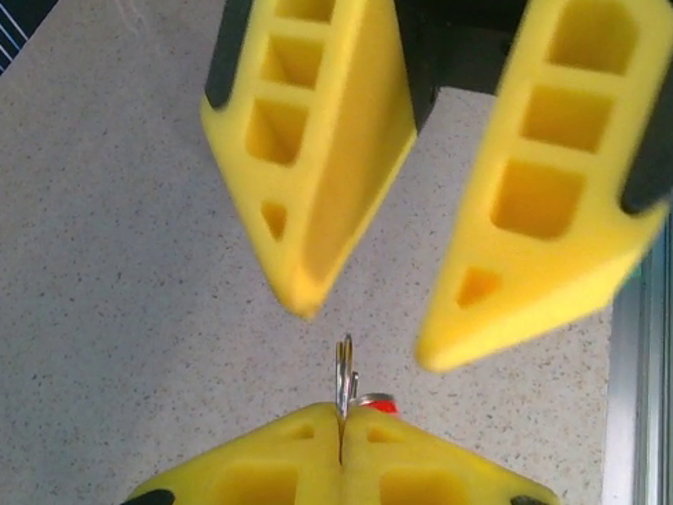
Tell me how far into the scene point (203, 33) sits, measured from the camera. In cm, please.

63.2 cm

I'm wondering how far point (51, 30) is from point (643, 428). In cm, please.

76.6 cm

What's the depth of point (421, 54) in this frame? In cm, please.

11.7 cm

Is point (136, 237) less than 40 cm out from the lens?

Nope

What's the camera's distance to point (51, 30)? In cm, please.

66.9 cm

